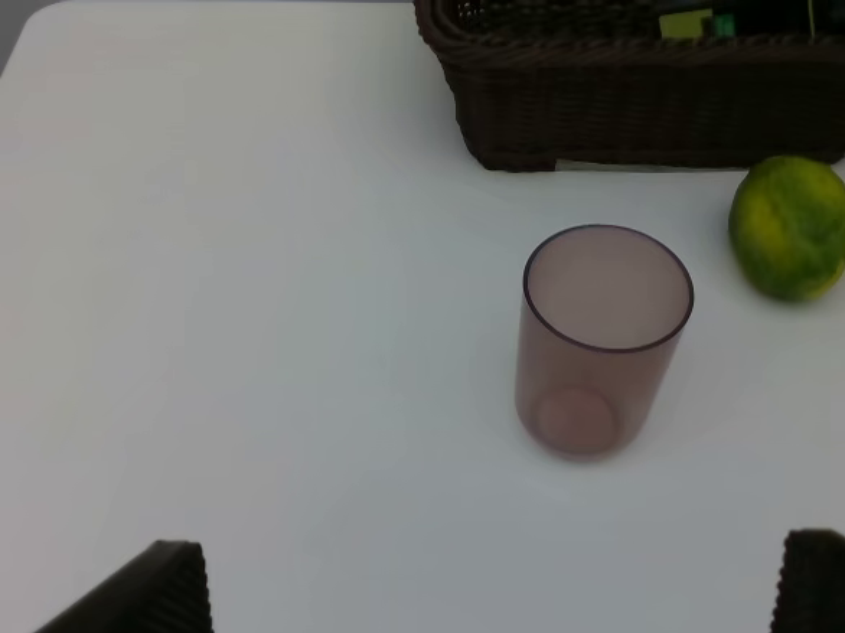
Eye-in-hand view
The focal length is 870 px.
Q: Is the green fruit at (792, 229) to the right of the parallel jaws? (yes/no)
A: Yes
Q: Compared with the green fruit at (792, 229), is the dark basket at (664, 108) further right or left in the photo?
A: left
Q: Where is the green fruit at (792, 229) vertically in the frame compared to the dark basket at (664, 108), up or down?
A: down
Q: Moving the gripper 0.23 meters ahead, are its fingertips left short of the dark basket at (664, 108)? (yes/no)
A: Yes
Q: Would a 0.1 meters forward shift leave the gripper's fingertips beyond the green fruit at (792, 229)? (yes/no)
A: No
